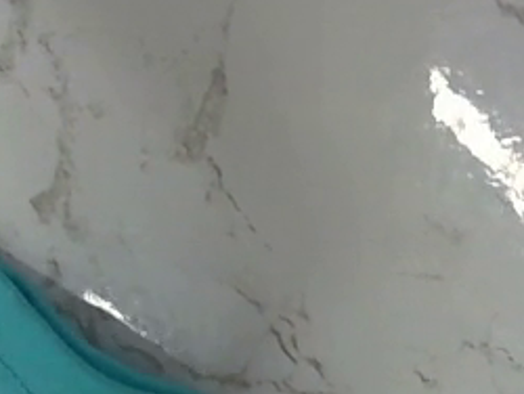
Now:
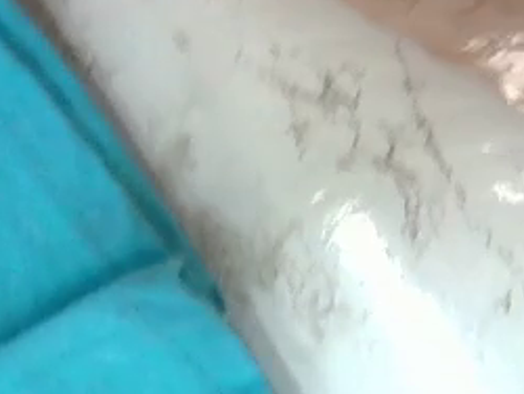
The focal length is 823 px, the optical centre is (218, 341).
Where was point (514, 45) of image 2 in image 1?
out of view
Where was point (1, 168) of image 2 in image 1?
out of view
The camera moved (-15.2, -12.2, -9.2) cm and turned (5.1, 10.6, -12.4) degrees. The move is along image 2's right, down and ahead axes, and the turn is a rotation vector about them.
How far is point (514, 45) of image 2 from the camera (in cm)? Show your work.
In image 1: out of view, so can't triangulate
Depth by eye: about 18.4 cm
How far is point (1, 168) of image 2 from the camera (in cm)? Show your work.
In image 1: out of view, so can't triangulate
Depth by eye: about 18.9 cm
